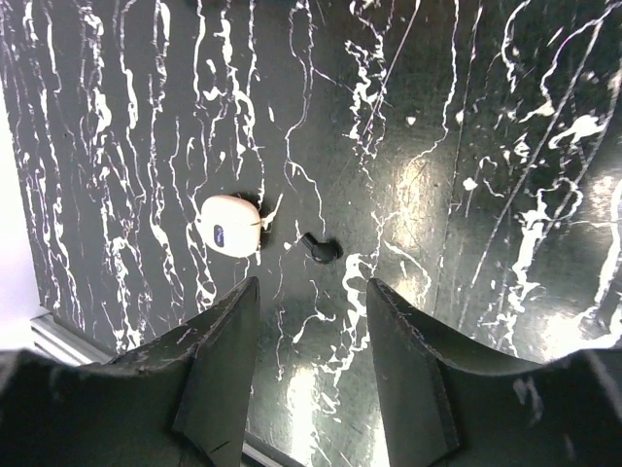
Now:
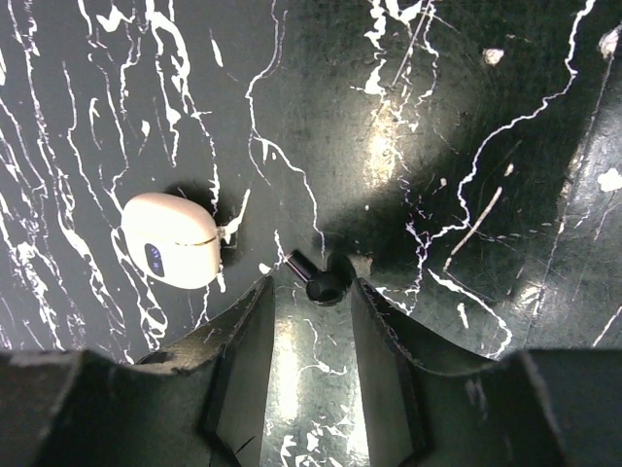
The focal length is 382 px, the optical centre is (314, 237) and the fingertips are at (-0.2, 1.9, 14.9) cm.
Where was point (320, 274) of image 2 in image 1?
[321, 246]
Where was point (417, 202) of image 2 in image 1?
[376, 199]
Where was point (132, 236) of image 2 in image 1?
[206, 221]
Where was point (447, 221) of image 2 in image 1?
[392, 209]
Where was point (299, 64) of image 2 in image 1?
[316, 121]
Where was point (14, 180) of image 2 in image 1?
[123, 191]
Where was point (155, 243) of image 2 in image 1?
[221, 224]
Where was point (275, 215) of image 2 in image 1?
[296, 209]
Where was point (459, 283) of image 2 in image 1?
[400, 248]
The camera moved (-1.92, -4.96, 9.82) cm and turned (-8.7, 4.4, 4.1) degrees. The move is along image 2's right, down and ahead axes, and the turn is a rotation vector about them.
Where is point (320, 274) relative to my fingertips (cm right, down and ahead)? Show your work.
Match in image 1: (321, 246)
Lens distortion: small
With the camera's turn undone = (321, 246) rotated by (8.7, -4.4, -4.1) degrees = (290, 188)
Disparity in y = 188 - 274 = -86 px
Pixels from centre = 188 - 237 = -49 px
Depth = (focal length × move down - pixels from centre × move ahead) / disparity = (382 × (-4.96) - (-49) × 9.82) / (-86) = (-1894.72 - (-481.18)) / (-86) = -1413.54 / (-86) = 16.4 cm
Right of the camera = (x - centre x) × depth / focal length = (320 - 314) × 16.4 / 382 = 0.3 cm
Down from the camera = (y - centre y) × depth / focal length = (274 - 237) × 16.4 / 382 = 1.6 cm
From the fingertips = (right, down, depth) - fingertips = (0.3, 1.6, 16.4) - (-0.2, 1.9, 14.9) = (0.5, -0.3, 1.5) cm
Between the fingers? maybe
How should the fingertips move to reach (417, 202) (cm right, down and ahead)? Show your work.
Match in image 1: (376, 199)
Lens distortion: small
With the camera's turn undone = (376, 199) rotated by (8.7, -4.4, -4.1) degrees = (342, 136)
Disparity in x = 342 - 417 = -75 px
Pixels from centre = 342 - 314 = 28 px
Depth = (focal length × move right - pixels from centre × move ahead) / disparity = (382 × (-1.92) - 28 × 9.82) / (-75) = (-733.44 - 274.96) / (-75) = -1008.4 / (-75) = 13.4 cm
Right of the camera = (x - centre x) × depth / focal length = (417 - 314) × 13.4 / 382 = 3.6 cm
Down from the camera = (y - centre y) × depth / focal length = (202 - 237) × 13.4 / 382 = -1.2 cm
From the fingertips = (right, down, depth) - fingertips = (3.6, -1.2, 13.4) - (-0.2, 1.9, 14.9) = (3.8, -3.1, -1.5) cm
Between the fingers? no
